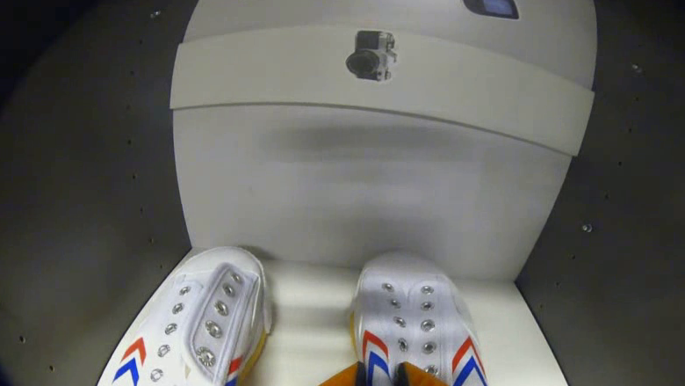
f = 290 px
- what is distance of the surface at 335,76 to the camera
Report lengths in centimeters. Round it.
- That's 20 cm.
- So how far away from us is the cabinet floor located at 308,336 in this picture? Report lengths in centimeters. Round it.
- It's 19 cm away.
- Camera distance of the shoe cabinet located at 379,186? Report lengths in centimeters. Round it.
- Approximately 23 cm.
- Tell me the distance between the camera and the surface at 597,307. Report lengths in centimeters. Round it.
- I'd say 12 cm.
